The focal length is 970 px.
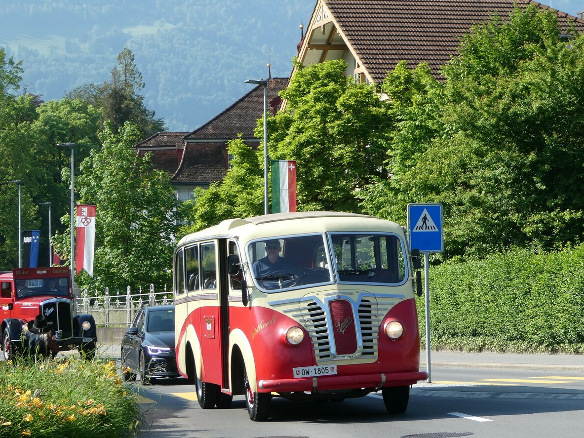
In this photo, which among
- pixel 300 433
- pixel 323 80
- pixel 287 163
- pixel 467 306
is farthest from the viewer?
pixel 323 80

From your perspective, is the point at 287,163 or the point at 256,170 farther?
the point at 256,170

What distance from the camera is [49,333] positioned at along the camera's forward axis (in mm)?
15903

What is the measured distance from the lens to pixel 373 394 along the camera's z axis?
15985 millimetres

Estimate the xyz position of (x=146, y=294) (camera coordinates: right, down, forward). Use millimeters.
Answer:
(-6143, 3186, 40745)

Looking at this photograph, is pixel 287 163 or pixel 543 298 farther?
pixel 287 163

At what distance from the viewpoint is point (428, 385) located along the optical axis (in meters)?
16.2

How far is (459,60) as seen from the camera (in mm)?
32129

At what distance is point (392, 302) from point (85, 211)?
33641 millimetres

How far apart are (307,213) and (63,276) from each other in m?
21.5

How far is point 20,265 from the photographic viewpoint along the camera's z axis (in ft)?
230

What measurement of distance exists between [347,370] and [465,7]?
4144 centimetres

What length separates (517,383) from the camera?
648 inches

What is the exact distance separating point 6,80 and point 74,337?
5473cm

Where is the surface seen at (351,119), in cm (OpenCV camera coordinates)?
(240, -400, 3878)

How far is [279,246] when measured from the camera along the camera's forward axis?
12391 mm

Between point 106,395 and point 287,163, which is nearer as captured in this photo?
point 106,395

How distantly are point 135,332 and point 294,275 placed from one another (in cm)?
1032

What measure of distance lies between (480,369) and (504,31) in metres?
13.8

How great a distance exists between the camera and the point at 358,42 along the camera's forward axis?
44.6 meters

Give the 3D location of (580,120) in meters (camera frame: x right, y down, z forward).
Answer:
(8.00, -2.74, 26.77)

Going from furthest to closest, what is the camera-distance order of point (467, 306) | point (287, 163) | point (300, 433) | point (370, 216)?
point (287, 163)
point (467, 306)
point (370, 216)
point (300, 433)

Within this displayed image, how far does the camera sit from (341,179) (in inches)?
1558
